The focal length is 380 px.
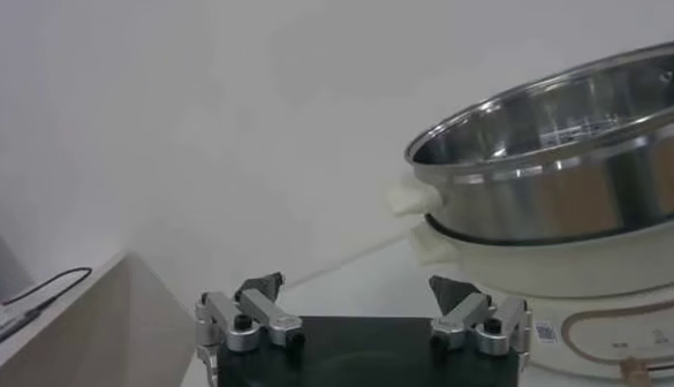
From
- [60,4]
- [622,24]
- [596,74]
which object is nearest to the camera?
[596,74]

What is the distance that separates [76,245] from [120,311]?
151 millimetres

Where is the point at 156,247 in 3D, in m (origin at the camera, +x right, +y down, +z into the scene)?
(-0.340, 0.100, 0.715)

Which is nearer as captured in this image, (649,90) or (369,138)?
(649,90)

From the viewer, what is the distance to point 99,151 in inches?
26.24

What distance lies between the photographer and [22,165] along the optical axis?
0.666 meters

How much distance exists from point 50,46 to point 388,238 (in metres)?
0.671

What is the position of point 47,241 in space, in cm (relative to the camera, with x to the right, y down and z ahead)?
(-53.5, 8.8, 70.3)

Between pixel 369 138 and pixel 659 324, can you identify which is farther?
pixel 369 138

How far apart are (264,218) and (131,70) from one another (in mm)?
337

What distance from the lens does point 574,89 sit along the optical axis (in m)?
0.459

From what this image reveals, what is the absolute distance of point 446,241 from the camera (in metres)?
0.382

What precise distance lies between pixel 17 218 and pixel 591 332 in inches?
34.67

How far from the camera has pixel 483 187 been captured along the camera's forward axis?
0.311 meters

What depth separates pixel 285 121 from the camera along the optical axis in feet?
2.206

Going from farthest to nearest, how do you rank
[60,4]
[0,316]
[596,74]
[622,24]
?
[622,24] > [60,4] > [0,316] > [596,74]

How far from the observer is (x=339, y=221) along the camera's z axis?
722mm

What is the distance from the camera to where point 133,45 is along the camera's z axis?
62.7cm

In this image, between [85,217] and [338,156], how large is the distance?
1.556 feet

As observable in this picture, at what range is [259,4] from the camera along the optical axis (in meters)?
0.624

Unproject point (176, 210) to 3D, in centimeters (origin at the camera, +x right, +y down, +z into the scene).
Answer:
(-29.4, 3.1, 70.0)

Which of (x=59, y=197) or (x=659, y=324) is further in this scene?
(x=59, y=197)

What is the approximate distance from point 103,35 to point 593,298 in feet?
2.485
